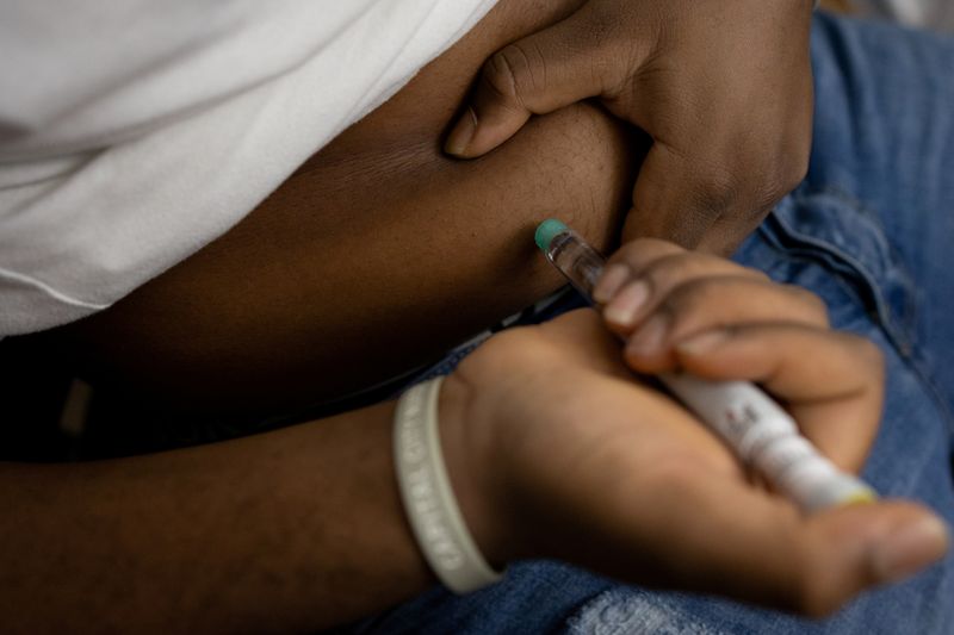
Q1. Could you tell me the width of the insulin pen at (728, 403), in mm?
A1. About 17 mm.

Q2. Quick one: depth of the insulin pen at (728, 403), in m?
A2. About 0.417 m.

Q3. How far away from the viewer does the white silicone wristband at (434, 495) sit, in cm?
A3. About 43.4 cm.

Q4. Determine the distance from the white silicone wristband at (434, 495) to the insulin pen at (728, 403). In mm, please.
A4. About 98 mm.

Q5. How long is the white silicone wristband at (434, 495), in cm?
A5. About 6.8 cm.

